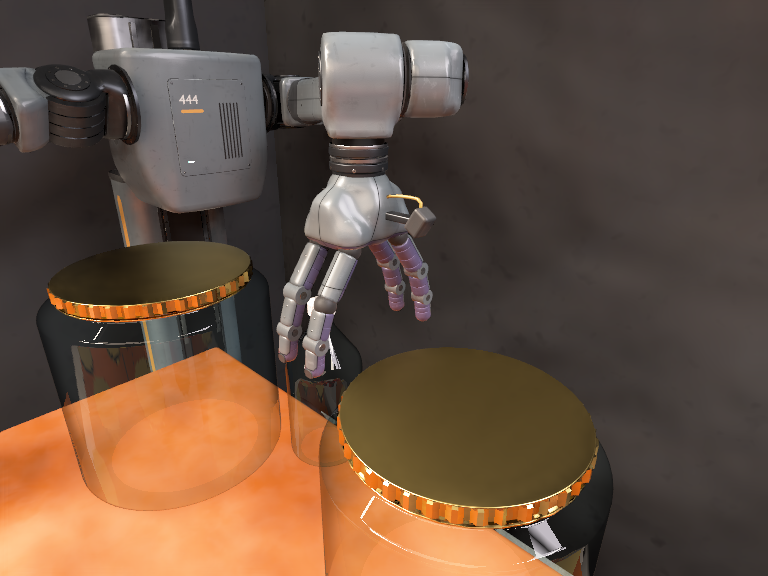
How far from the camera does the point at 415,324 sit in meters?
1.448

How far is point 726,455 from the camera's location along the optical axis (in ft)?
3.134

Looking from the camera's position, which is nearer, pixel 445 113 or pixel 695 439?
pixel 445 113

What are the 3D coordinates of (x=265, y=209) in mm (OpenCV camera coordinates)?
(-420, -279, 1714)

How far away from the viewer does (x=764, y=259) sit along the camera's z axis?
2.711 ft

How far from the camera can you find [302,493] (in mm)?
596

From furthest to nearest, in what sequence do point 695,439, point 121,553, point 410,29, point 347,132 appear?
point 410,29 > point 695,439 > point 121,553 > point 347,132

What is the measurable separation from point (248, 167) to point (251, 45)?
691 mm

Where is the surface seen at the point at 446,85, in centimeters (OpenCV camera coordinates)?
(5.7, -18.6, 44.4)

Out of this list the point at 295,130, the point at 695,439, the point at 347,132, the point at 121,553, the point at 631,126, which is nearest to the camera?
the point at 347,132

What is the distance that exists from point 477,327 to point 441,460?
3.187 ft

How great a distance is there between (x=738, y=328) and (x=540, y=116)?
1.824 ft

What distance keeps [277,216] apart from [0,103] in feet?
3.449

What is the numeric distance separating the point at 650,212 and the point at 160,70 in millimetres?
950

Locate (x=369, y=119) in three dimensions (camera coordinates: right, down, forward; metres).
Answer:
(-0.013, -0.156, 0.446)

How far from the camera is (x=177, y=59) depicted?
0.886m

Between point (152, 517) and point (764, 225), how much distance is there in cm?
101.5

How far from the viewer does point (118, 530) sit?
21.45 inches

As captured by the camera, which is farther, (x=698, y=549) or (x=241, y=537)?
(x=698, y=549)

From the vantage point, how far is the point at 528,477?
12.91 inches

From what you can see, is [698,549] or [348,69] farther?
[698,549]

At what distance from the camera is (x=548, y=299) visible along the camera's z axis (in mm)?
1125

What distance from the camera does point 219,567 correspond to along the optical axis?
0.504m
